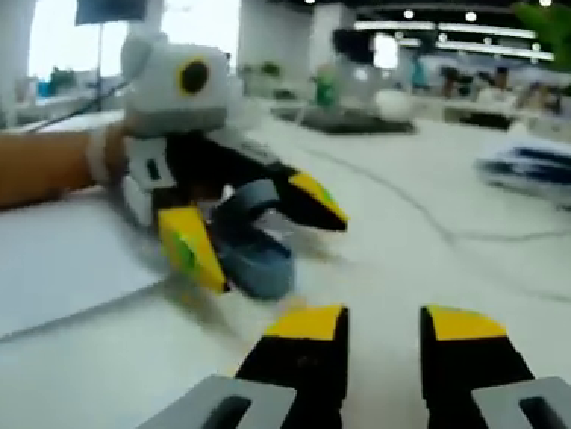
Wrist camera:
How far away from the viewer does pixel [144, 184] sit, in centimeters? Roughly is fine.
18 cm

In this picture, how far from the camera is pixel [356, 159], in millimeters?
441 mm

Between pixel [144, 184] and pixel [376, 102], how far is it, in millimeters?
629 mm

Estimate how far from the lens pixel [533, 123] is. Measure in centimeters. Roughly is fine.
197 cm

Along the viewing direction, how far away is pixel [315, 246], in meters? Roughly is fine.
0.22 m

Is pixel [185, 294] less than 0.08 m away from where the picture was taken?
no

